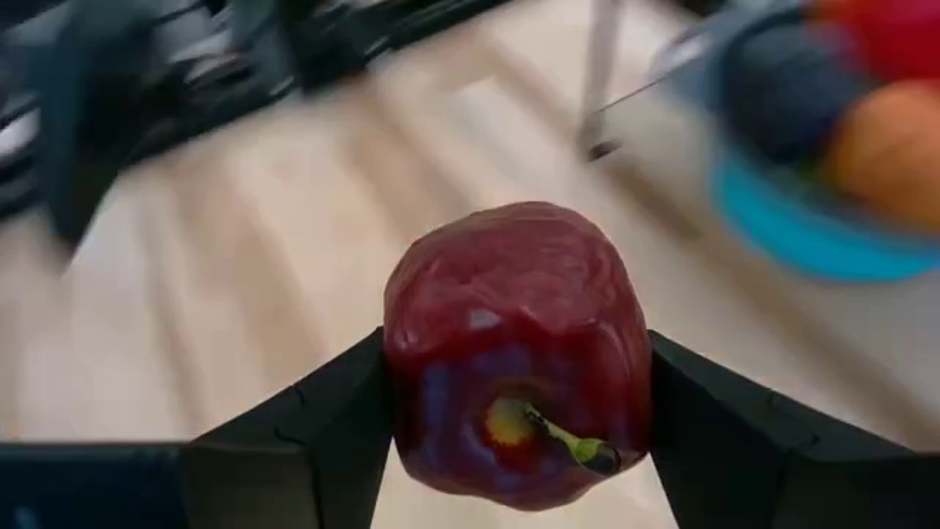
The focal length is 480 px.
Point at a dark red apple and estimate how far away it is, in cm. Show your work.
Position in the image: (517, 360)
Endpoints: (389, 374), (647, 341)
Span in the image = √((647 − 389)² + (374 − 341)²) = 260 px
True span ≈ 4.7 cm
Depth = focal length × true span ÷ span in the image = 480 × 4.7 ÷ 260 = 8.7 cm
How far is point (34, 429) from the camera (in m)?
0.332
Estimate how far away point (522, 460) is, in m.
0.084
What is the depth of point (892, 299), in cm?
31.3
